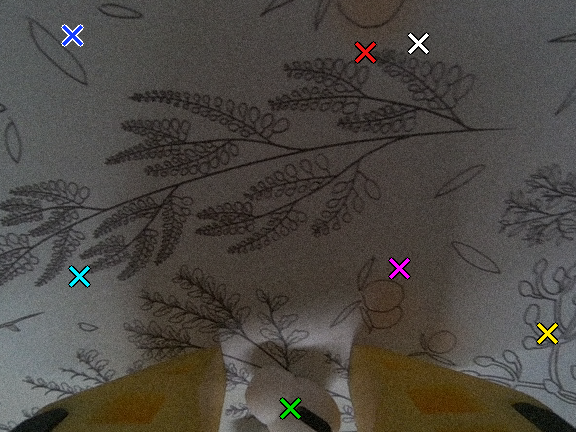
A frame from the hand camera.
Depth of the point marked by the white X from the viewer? Around 6.7 cm.
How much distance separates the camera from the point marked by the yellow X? Around 9.0 cm.
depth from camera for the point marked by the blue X Around 6.6 cm.
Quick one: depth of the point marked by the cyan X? Around 8.2 cm.
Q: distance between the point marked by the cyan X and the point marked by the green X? Around 5.5 cm.
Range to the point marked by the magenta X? Around 8.3 cm.
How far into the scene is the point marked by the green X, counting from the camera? Around 8.3 cm.
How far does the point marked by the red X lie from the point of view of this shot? Around 6.8 cm.
